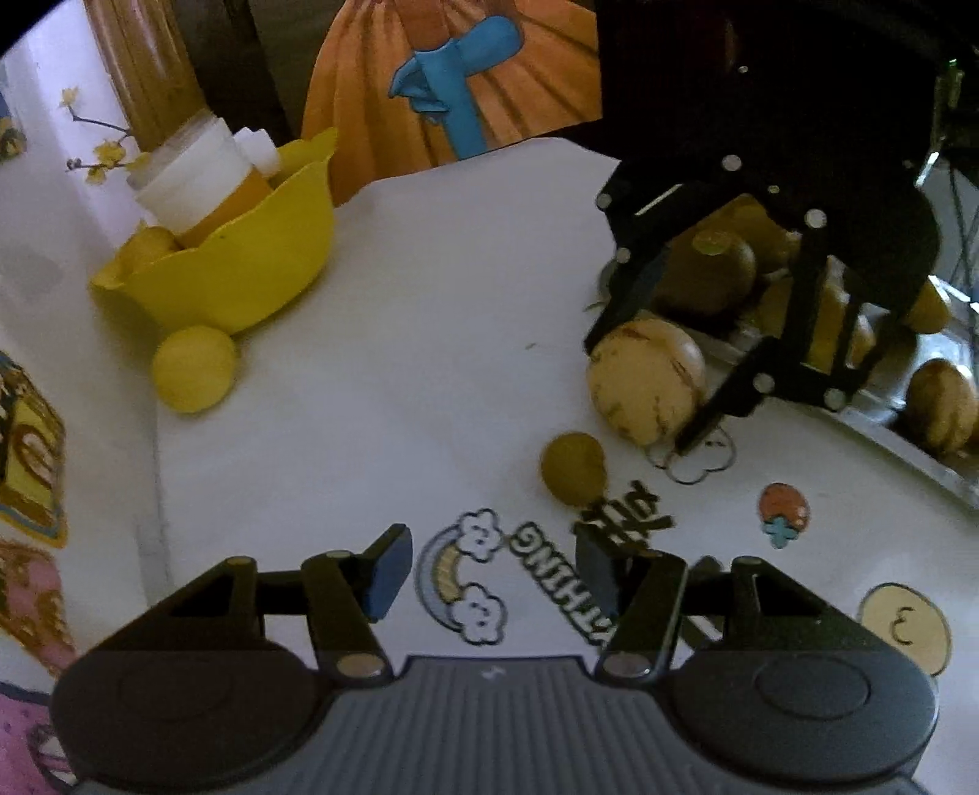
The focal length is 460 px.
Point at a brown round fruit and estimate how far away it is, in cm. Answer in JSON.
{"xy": [573, 462], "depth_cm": 18.8}
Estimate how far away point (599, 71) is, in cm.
68.2
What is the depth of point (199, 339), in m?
0.240
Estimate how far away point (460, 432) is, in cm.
21.9
